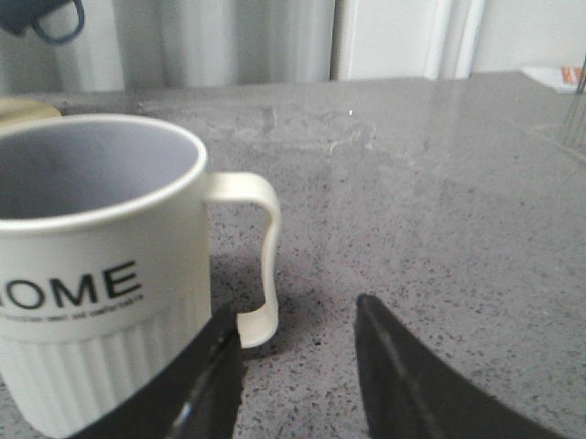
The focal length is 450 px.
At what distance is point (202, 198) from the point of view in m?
0.146

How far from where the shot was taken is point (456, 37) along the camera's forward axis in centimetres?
61.0

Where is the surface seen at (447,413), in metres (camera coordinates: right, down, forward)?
(0.022, 0.029, 0.065)

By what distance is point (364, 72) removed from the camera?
1.994ft

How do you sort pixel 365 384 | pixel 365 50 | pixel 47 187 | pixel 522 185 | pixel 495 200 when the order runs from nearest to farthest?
pixel 365 384 < pixel 47 187 < pixel 495 200 < pixel 522 185 < pixel 365 50

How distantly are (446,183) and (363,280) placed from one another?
0.482 ft

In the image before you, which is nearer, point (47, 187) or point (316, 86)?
point (47, 187)

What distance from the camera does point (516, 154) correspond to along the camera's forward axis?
0.410 meters

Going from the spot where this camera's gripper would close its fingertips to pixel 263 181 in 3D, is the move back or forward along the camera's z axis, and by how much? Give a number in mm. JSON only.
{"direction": "forward", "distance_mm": 46}

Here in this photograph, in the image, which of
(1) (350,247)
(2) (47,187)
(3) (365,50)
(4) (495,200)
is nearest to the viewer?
(2) (47,187)

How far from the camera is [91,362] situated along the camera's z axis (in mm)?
139

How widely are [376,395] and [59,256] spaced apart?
0.084 m

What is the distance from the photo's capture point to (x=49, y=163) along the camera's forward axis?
0.574 feet

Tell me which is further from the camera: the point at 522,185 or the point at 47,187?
the point at 522,185

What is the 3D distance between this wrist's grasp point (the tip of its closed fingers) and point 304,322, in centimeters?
10.4

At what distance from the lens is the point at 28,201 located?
17.0 centimetres

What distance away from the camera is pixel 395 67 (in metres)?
0.615

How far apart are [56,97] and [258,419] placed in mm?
450

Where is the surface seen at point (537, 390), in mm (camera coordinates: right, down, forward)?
(103, 76, 190)

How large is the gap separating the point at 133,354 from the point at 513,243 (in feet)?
0.778

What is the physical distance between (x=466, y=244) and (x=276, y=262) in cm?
12.0

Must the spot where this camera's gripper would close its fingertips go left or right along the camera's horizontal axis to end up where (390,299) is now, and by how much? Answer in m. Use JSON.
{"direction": "right", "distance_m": 0.049}

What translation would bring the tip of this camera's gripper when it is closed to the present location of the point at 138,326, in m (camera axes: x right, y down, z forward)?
(-0.050, 0.004, 0.023)

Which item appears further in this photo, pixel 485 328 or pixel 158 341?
pixel 485 328

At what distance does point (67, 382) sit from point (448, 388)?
0.121 m

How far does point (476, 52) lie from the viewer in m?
0.637

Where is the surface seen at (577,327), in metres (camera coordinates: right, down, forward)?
(0.141, 0.059, 0.224)
